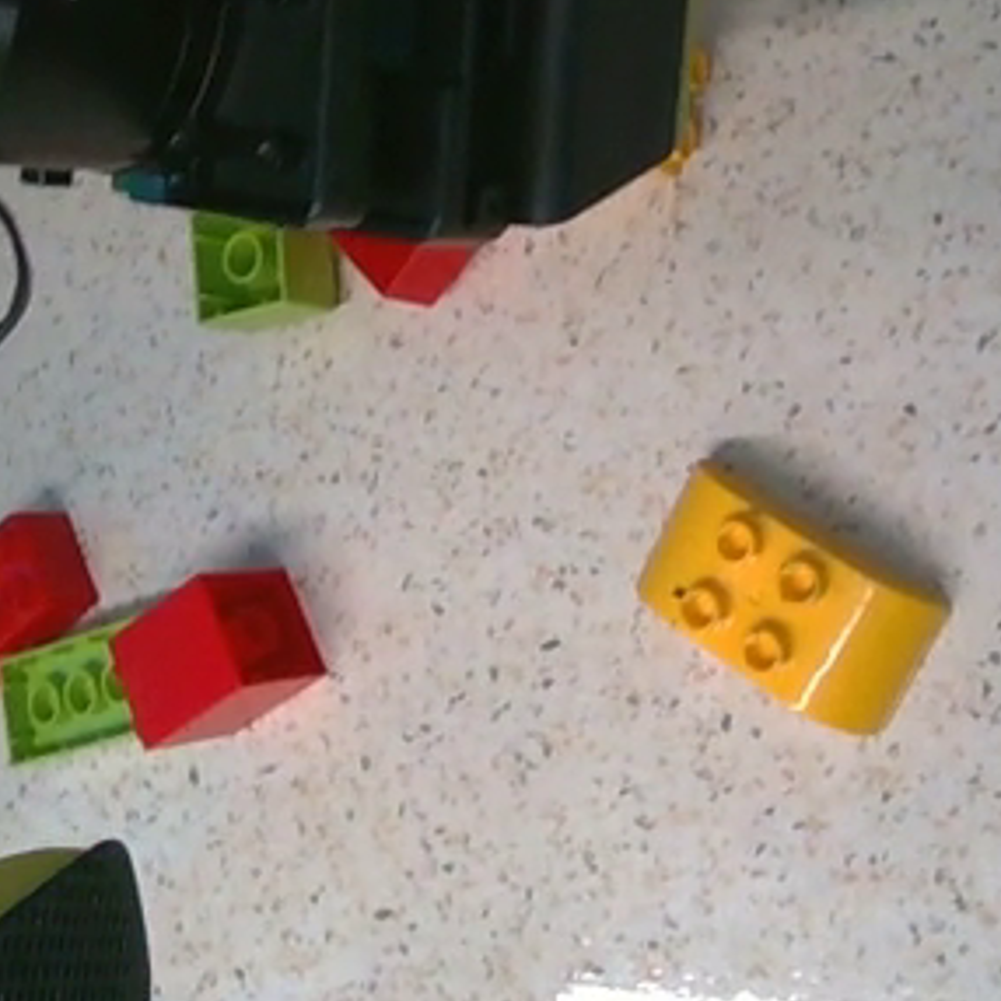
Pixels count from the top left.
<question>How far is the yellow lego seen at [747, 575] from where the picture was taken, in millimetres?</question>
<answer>282 mm.</answer>
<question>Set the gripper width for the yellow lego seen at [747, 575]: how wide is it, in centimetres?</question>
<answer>3.1 cm.</answer>
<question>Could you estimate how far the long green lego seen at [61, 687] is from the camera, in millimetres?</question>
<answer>395 mm.</answer>
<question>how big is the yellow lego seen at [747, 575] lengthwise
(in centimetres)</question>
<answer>6.0 cm.</answer>
